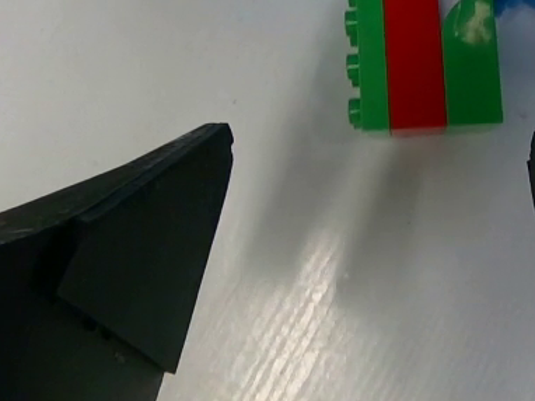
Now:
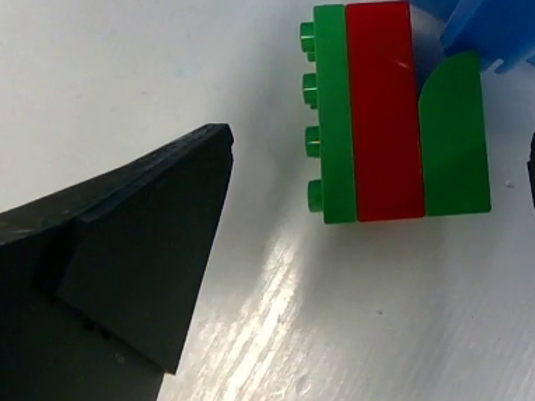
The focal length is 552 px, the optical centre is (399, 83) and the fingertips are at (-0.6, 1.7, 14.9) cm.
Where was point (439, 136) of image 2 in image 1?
[458, 60]
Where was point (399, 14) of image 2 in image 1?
out of view
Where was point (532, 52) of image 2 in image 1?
out of view
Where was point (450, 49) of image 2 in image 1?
out of view
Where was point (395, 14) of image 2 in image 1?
out of view
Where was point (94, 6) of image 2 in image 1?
out of view
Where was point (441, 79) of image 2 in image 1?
[461, 11]
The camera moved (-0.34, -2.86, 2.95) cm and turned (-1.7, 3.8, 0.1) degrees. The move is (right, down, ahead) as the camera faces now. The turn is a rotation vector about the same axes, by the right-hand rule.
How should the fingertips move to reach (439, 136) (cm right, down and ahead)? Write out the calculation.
Same point in image 1: (458, 60)
Lens distortion: small
Without the rotation = (458, 60) rotated by (1.7, -3.8, -0.1) degrees = (421, 44)
Disparity in y = 44 - 136 = -92 px
Pixels from centre = 44 - 83 = -39 px
Depth = (focal length * move down - pixels from centre * move ahead) / disparity = (552 * (-2.86) - (-39) * 2.95) / (-92) = (-1578.72 - (-115.05)) / (-92) = -1463.67 / (-92) = 15.9 cm
Right of the camera = (x - centre x) * depth / focal length = (439 - 399) * 15.9 / 552 = 1.2 cm
Down from the camera = (y - centre y) * depth / focal length = (136 - 83) * 15.9 / 552 = 1.5 cm
Offset = (right, down, depth) - fingertips = (1.2, 1.5, 15.9) - (-0.6, 1.7, 14.9) = (1.8, -0.2, 1.0) cm
Between the fingers? maybe
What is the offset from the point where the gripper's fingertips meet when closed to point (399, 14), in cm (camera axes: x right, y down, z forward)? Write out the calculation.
Same point in image 1: out of view, so can't triangulate
Estimated depth ~ 16.3 cm
Right of the camera = (x - centre x) * depth / focal length = (399 - 399) * 16.3 / 552 = 0.0 cm
Down from the camera = (y - centre y) * depth / focal length = (14 - 83) * 16.3 / 552 = -2.0 cm
Offset = (right, down, depth) - fingertips = (0.0, -2.0, 16.3) - (-0.6, 1.7, 14.9) = (0.6, -3.7, 1.4) cm
Between the fingers? no
